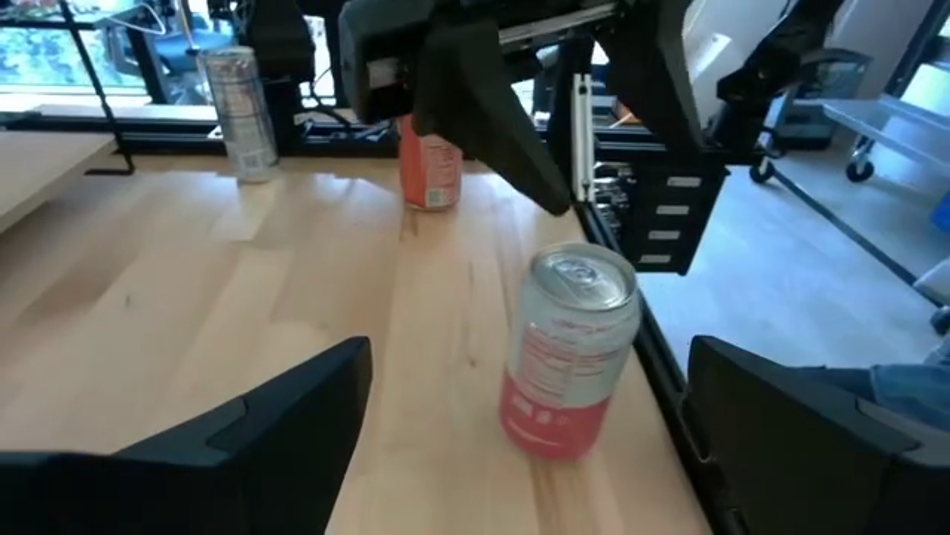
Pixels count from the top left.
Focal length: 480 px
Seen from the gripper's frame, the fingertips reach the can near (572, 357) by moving 0.034 m right, 0.061 m down and 0.105 m forward.
